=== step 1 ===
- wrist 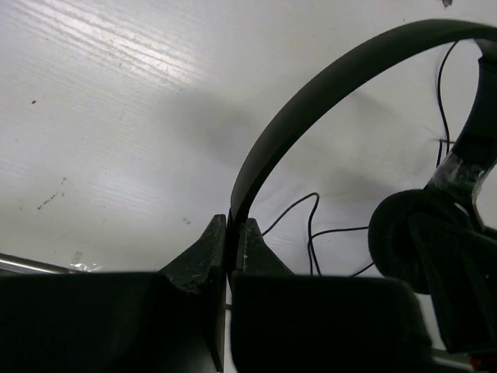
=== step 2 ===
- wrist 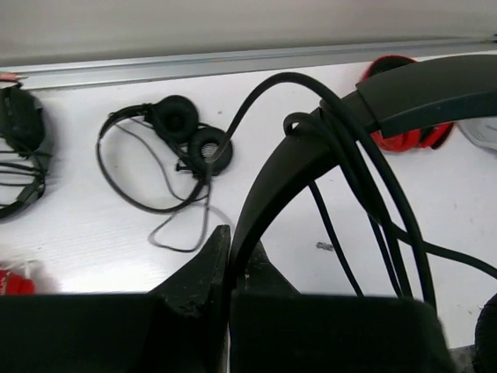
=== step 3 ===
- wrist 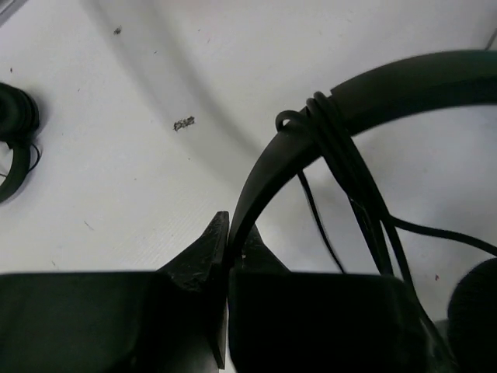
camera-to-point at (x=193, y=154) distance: 37.6 cm.
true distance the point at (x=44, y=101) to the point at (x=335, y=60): 38.9 cm.
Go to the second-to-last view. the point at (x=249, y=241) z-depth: 9.3 cm.
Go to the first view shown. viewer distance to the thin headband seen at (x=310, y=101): 11.1 cm.
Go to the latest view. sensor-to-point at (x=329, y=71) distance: 37.2 cm.
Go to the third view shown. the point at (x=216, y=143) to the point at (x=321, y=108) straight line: 30.4 cm.
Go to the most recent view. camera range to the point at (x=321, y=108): 7.9 cm.
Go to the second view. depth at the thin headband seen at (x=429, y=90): 7.2 cm.
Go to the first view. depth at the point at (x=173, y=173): 29.3 cm.
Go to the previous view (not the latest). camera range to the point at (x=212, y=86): 57.1 cm.
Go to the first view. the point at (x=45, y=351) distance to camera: 2.9 cm.
